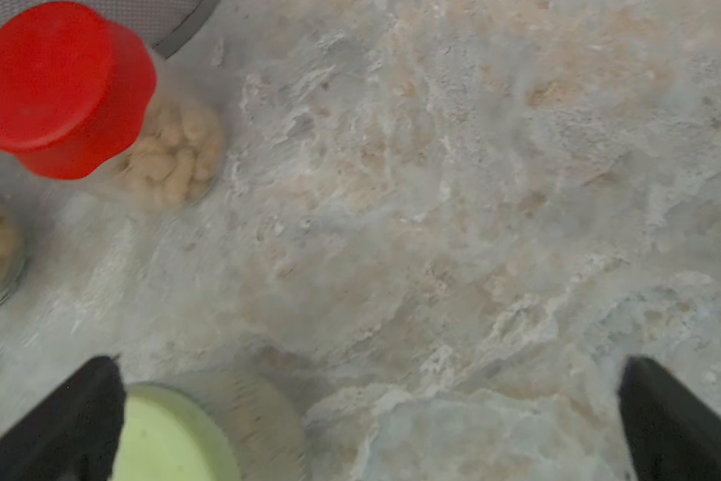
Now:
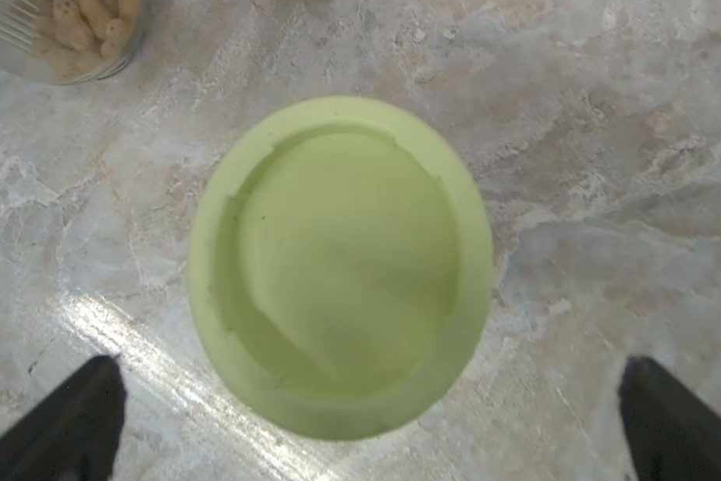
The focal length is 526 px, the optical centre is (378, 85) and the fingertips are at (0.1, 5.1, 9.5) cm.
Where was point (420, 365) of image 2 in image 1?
out of view
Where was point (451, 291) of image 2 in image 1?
out of view
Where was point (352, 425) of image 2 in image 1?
out of view
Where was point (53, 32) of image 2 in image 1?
out of view
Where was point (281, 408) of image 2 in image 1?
out of view
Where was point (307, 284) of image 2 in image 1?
out of view
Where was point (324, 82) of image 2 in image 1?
[193, 287]
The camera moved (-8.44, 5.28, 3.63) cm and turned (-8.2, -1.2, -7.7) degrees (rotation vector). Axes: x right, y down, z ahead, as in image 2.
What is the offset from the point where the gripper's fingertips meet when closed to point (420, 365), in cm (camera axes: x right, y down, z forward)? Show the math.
Match in image 1: out of view, so can't triangulate
Estimated depth ≈ 13.0 cm
Right of the camera ≈ 1.0 cm
Down from the camera ≈ 6.5 cm
From the fingertips = (right, down, depth) - fingertips = (1.0, 6.5, 13.0) - (0.1, 5.1, 9.5) = (0.9, 1.4, 3.5) cm
Between the fingers? no
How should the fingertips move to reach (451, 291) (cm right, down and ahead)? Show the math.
Match in image 1: out of view, so can't triangulate
Estimated depth ≈ 13.7 cm
Right of the camera ≈ 1.9 cm
Down from the camera ≈ 5.0 cm
From the fingertips = (right, down, depth) - fingertips = (1.9, 5.0, 13.7) - (0.1, 5.1, 9.5) = (1.8, -0.1, 4.2) cm
Between the fingers? no
